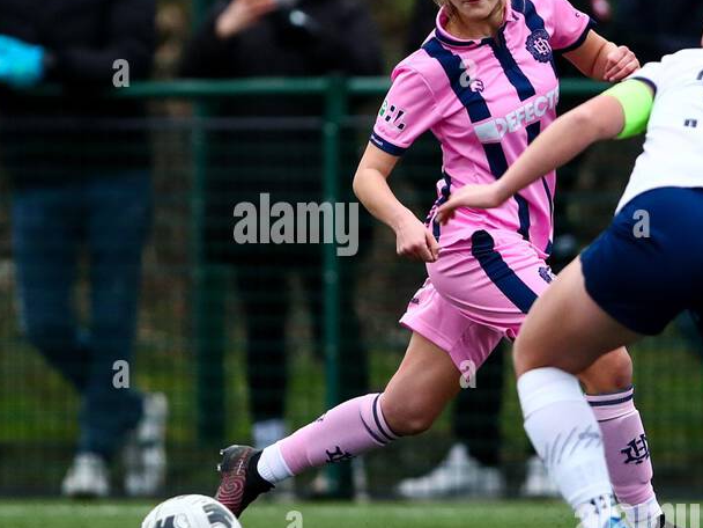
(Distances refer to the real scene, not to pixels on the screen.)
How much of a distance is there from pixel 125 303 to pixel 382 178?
23.3ft

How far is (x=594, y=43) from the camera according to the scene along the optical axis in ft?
42.0

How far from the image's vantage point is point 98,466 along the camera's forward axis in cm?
1898

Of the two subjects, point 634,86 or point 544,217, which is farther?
point 544,217

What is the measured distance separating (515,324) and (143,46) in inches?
285

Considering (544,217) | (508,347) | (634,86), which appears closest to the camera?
(634,86)

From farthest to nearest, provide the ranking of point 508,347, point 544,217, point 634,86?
point 508,347 → point 544,217 → point 634,86

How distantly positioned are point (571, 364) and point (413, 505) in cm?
781

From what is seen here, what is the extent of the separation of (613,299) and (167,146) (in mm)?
9549

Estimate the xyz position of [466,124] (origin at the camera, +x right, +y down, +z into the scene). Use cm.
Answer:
(33, -39, 1250)

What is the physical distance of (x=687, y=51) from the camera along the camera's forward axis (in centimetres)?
1060

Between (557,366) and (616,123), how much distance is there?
33.4 inches

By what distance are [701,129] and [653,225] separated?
0.29 metres

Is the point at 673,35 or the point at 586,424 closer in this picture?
the point at 586,424

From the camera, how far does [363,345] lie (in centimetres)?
1913

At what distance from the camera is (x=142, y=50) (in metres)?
19.3

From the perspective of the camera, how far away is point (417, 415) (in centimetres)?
1278

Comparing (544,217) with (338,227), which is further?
(338,227)

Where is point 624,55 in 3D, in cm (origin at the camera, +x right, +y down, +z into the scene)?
(78, -59, 1256)

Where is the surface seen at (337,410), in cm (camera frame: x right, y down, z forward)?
(-4, 44, 1320)

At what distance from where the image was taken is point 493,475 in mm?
19037

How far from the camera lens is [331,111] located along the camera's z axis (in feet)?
62.4

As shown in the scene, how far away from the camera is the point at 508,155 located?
12.5m
